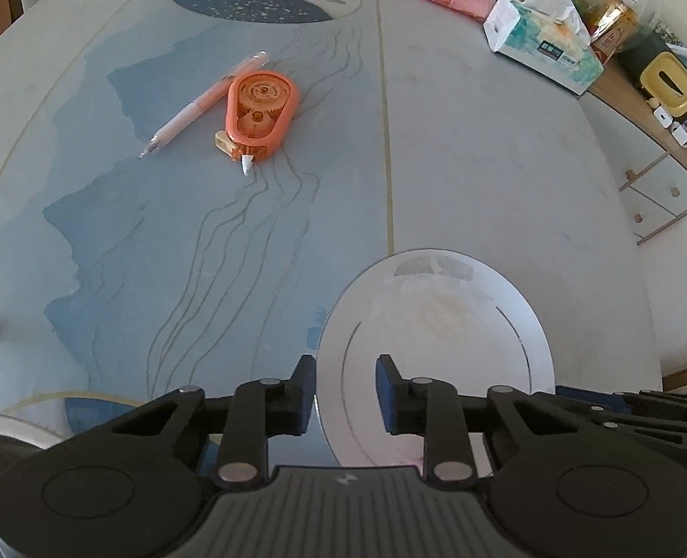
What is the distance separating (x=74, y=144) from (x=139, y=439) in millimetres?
231

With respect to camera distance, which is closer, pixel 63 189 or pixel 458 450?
pixel 458 450

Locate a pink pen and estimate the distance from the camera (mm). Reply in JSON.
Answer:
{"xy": [202, 104], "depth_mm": 220}

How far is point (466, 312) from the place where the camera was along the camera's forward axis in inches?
8.03

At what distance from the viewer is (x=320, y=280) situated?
0.671 ft

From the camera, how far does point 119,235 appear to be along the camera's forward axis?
0.594 feet

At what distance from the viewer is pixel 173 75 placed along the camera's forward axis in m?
0.235

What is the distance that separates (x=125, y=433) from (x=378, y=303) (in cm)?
14.0

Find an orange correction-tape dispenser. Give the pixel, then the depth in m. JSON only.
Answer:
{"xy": [262, 113], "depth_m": 0.222}

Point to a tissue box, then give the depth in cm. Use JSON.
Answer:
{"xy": [543, 45], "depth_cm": 34.9}

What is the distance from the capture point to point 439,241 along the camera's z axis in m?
0.237

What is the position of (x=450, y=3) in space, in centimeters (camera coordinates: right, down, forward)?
(15.1, -39.0, 39.6)

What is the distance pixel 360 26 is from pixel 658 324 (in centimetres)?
102.6

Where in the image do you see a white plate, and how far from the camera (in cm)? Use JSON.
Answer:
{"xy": [441, 321], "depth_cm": 19.9}

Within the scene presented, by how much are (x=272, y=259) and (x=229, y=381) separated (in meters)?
0.071

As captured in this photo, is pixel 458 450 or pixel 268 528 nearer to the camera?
pixel 268 528

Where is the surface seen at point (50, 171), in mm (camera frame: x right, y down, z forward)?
(-196, -71, 180)

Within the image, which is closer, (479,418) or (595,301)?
(479,418)

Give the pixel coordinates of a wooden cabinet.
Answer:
(664, 179)

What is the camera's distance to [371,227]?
0.227m

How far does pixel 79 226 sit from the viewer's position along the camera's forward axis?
0.175 metres

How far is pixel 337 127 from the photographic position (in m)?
0.253
